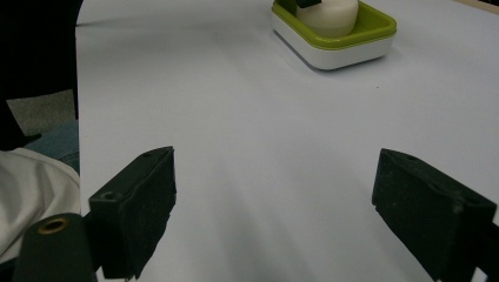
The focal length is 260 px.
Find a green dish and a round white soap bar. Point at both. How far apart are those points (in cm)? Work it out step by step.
Green dish: at (384, 26), depth ≈ 25.8 cm
Round white soap bar: at (330, 17), depth ≈ 25.6 cm
Offset across the image ≈ 5.7 cm
Depth offset = 25.8 − 25.6 = 0.2 cm
Total distance = √(offset across the image² + depth offset²) = √(5.7² + 0.2²) = 5.7 cm
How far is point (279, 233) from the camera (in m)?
0.155
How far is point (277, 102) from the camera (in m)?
0.233
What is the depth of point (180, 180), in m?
0.186
